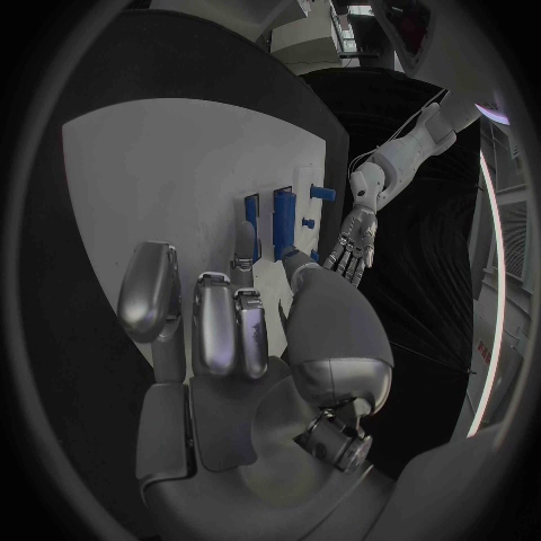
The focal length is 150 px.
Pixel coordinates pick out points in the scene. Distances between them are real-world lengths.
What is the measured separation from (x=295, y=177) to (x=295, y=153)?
0.028m

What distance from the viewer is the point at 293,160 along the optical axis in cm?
18.8

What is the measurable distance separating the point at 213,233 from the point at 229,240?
0.063 feet

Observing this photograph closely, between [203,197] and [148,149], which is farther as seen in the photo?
[203,197]

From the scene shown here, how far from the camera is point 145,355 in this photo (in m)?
0.087

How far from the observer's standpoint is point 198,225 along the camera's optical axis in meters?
0.106

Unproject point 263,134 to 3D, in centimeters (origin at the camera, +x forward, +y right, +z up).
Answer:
(13.3, -0.4, 11.2)

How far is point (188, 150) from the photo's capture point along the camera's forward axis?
0.083 m

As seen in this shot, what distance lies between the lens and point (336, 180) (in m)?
0.419

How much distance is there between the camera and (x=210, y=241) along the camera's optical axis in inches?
4.66

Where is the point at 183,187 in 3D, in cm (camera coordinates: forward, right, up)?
(8.8, -5.7, 4.5)

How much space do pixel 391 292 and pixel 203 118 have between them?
98.9 centimetres

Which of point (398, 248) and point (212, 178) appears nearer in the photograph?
point (212, 178)

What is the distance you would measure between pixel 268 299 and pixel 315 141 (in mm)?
240

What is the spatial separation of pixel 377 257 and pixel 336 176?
1.957 ft

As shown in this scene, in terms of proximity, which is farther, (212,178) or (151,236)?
(212,178)

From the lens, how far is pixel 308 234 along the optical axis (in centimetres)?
28.9

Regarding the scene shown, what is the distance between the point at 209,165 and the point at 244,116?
0.054 m

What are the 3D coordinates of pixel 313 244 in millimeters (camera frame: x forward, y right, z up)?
(336, 107, 48)

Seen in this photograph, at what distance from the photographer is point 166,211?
0.082 metres

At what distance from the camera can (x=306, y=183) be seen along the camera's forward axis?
0.225m

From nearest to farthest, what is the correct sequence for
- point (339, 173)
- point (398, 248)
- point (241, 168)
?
point (241, 168) < point (339, 173) < point (398, 248)

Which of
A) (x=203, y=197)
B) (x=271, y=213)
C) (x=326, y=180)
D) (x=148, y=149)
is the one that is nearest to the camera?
(x=148, y=149)
